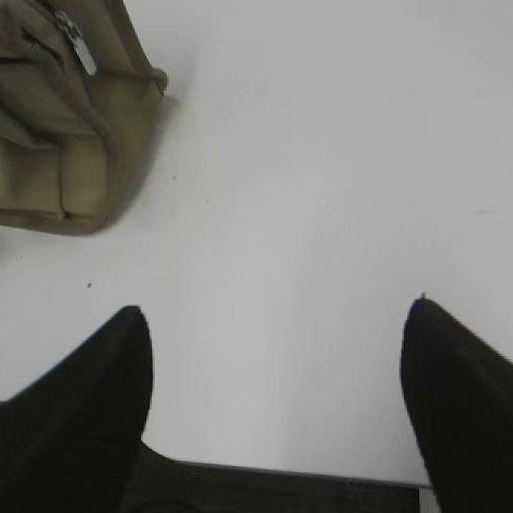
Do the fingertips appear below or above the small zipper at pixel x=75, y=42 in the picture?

The fingertips appear below the small zipper at pixel x=75, y=42 in the picture.

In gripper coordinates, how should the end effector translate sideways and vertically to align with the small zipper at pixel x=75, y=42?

It's 4.5 in left and 1.9 in up.

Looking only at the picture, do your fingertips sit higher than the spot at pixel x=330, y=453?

Yes.

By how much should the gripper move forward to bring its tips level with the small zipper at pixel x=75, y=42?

That'd be 9.1 in.

